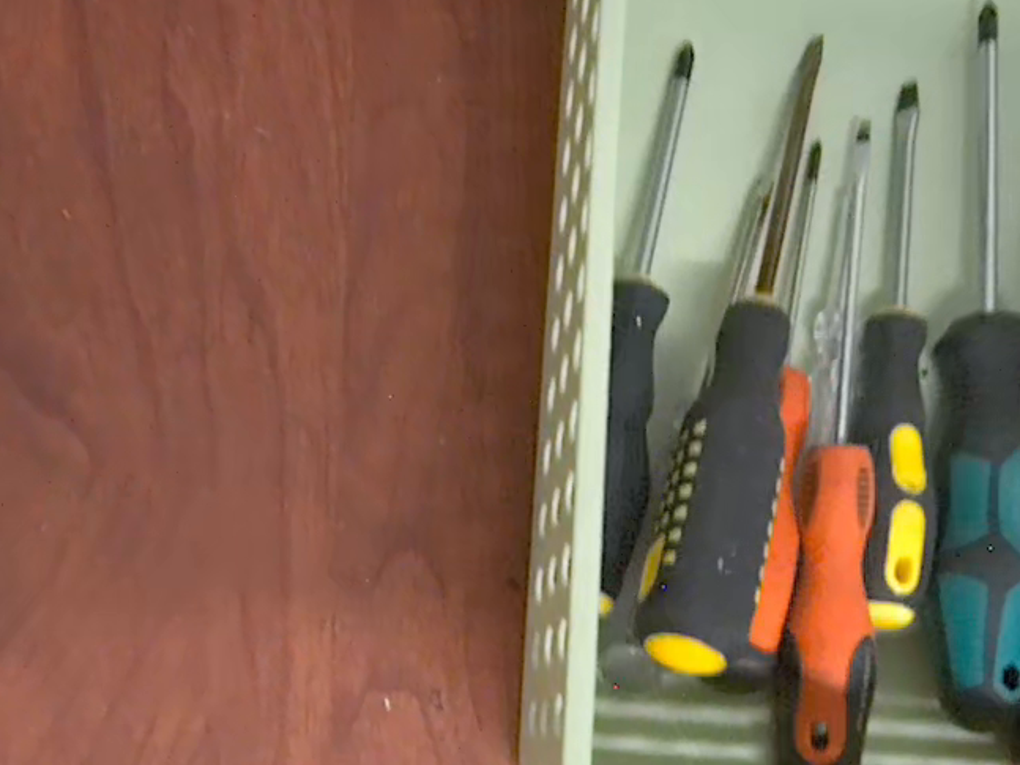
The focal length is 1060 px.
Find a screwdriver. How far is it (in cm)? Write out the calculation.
Location: (995, 344)
Opposite edges: (989, 5), (989, 731)
Size in the image = 731 − 5 = 726 px
True size ≈ 21.8 cm
Distance from the camera = focal length × true size ÷ size in the image = 1060 × 21.8 ÷ 726 = 31.8 cm
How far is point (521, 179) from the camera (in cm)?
30.0
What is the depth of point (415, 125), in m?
0.295
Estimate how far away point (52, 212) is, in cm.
26.8
